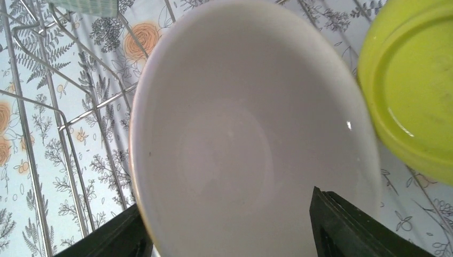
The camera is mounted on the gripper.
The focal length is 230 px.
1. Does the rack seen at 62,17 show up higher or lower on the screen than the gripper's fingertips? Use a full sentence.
The rack seen at 62,17 is higher in the picture.
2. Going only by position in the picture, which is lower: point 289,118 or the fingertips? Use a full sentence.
The fingertips are lower in the picture.
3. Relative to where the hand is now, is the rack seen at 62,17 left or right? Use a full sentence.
Relative to the gripper, the rack seen at 62,17 is on the left.
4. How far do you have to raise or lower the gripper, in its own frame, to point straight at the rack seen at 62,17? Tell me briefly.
The gripper should go 77 mm up.
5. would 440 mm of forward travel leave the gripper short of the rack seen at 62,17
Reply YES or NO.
NO
